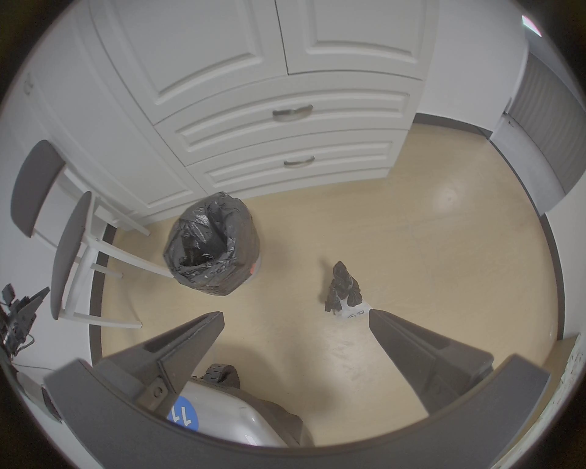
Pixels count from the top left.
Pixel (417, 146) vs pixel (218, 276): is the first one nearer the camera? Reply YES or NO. NO.
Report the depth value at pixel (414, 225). About 21.3 inches from the camera.
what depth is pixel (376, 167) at Estimated at 22.6 inches.
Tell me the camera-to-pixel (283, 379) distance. Its depth is about 15.4 inches.
